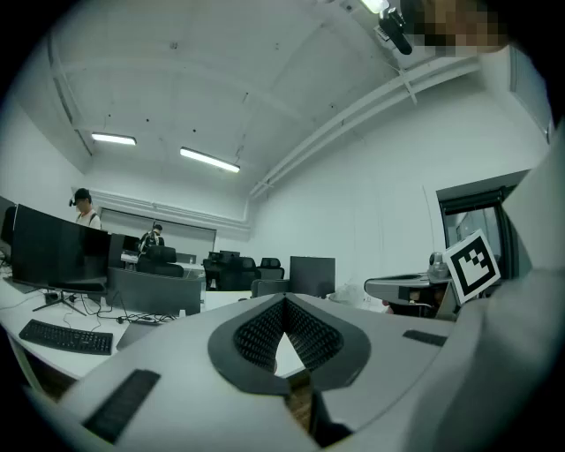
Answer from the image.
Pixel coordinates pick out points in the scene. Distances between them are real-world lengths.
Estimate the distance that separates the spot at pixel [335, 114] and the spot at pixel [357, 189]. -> roughly 1.4 m
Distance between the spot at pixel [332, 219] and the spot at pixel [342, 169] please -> roughly 0.7 m
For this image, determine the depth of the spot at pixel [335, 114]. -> roughly 1.7 m
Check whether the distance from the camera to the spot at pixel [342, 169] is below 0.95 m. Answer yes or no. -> no
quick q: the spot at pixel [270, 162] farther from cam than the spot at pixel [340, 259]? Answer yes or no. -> yes
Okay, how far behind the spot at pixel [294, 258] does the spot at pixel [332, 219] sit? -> roughly 0.7 m
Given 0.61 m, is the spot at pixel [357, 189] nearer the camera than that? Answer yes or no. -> no
